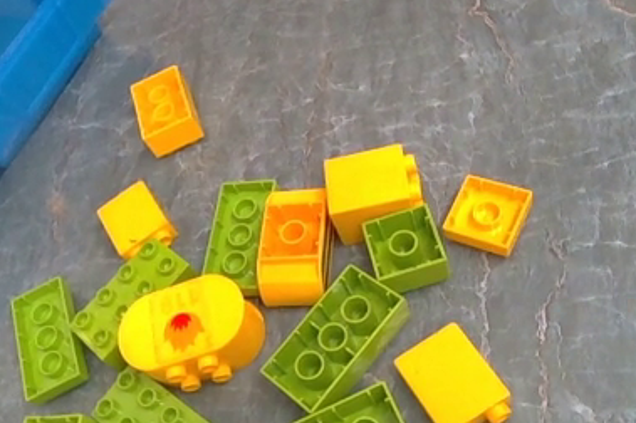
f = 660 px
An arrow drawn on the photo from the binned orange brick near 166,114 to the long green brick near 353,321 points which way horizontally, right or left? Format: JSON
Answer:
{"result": "right"}
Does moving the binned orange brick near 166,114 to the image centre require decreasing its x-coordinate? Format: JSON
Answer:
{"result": "no"}
